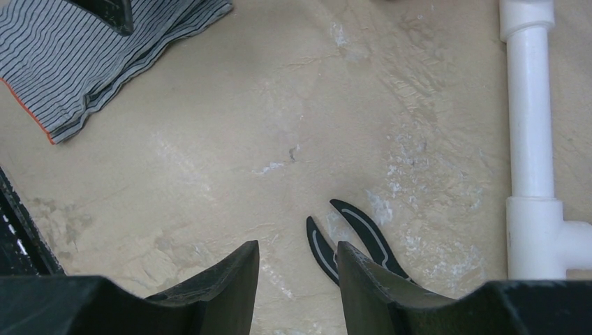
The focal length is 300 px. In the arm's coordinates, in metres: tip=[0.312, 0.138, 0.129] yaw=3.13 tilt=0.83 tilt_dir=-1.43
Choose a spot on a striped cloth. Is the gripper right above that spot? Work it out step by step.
Striped cloth: at (68, 61)
Spot straight below the gripper: (318, 223)
Error right in the image: about -0.264 m
Error up in the image: about 0.167 m
Image right, in the arm's axes = (cos(yaw), sin(yaw)) = (cos(3.13), sin(3.13)) = (-1.000, 0.012)
Image up, in the arm's axes = (-sin(yaw), cos(yaw)) = (-0.012, -1.000)
Move = error right * image right + error up * image up = -0.264 * (-1.000, 0.012) + 0.167 * (-0.012, -1.000) = (0.262, -0.170) m
Target = tip + move = (0.312, 0.138) + (0.262, -0.170) = (0.574, -0.032) m
Length of the move = sqrt(0.262^2 + (-0.170)^2) = 0.312 m
Lined up (within 0.02 m)? 0.312 >= 0.02, so no
